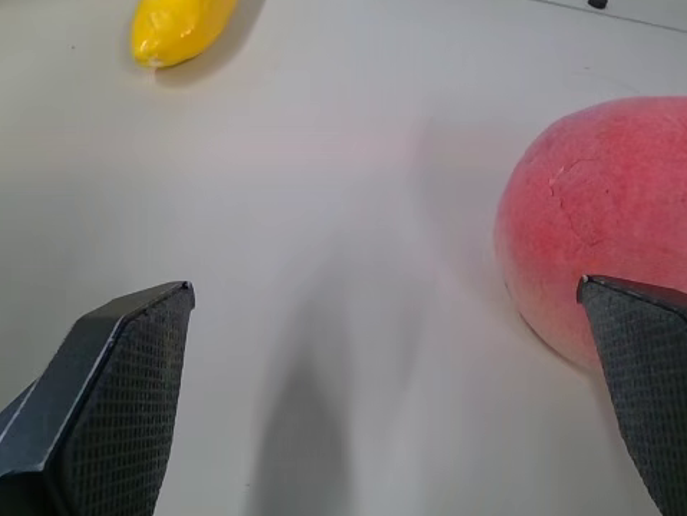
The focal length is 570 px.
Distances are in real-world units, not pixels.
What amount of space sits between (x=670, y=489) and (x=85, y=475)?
2.91 inches

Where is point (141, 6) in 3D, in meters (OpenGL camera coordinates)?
(-0.080, 0.100, -0.224)

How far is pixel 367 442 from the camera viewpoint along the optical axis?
138mm

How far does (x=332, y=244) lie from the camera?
181mm

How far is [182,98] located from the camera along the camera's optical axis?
22.6 cm

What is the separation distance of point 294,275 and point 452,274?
0.050 meters

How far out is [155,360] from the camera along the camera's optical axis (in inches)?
3.18

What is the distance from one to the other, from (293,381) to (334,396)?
1.1 centimetres

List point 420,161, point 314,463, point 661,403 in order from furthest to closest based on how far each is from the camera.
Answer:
point 420,161 → point 314,463 → point 661,403

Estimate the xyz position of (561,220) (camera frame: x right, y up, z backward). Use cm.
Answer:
(5.3, 0.9, -13.8)

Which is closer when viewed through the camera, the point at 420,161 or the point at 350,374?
the point at 350,374

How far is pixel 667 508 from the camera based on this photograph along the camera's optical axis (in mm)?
75

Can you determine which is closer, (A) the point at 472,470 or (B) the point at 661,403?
(B) the point at 661,403

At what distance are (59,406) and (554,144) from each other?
0.419ft

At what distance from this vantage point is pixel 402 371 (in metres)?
0.153

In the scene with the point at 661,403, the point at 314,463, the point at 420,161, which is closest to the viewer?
the point at 661,403

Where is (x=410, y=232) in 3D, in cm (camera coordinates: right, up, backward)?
(2.2, 0.8, -18.9)

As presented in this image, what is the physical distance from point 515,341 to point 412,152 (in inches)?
3.45

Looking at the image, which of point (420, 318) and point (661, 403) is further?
point (420, 318)

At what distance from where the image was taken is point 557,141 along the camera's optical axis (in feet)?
0.474

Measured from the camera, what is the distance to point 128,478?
0.225 feet

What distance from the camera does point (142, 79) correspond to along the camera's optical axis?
0.231 meters

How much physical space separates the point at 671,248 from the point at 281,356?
96 millimetres
